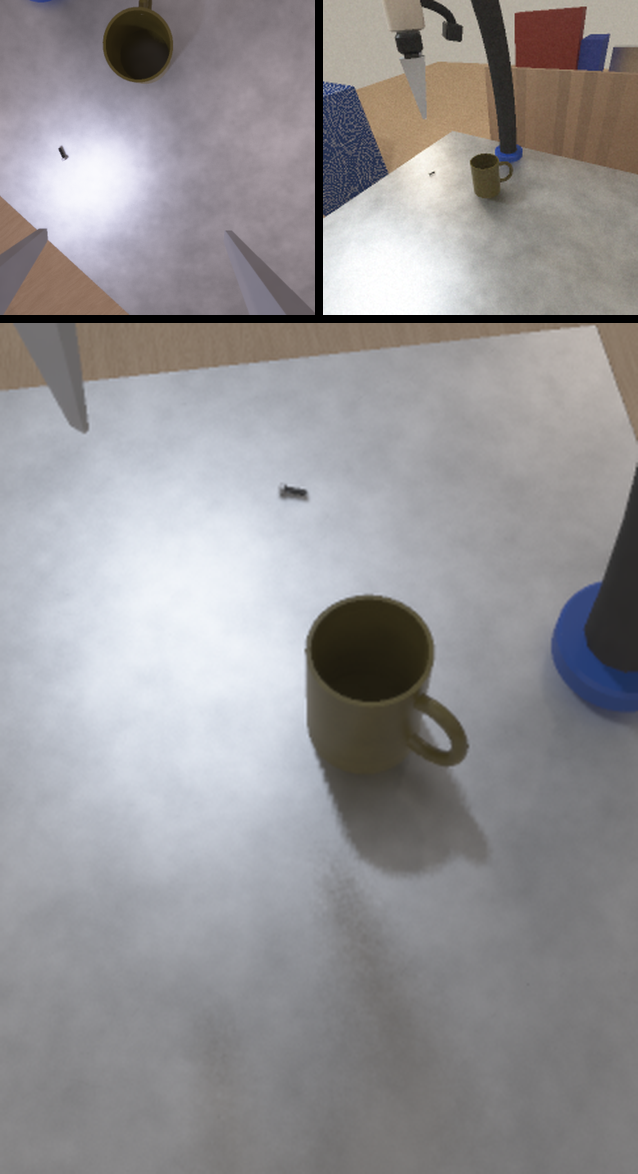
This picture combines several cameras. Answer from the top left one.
Q1. Report fingertip-to-mug range. (in inches) Roughly is fine.
A1. ~11 in

Q2. How much left-right adjustment before the fingers are lined up with the bolt? (in inches) Roughly is fine.
A2. 5 in left

Q3. Looking down the gripper's axis, how far ahead of the tips is the bolt? (in inches) Roughly is fine.
A3. ~10 in

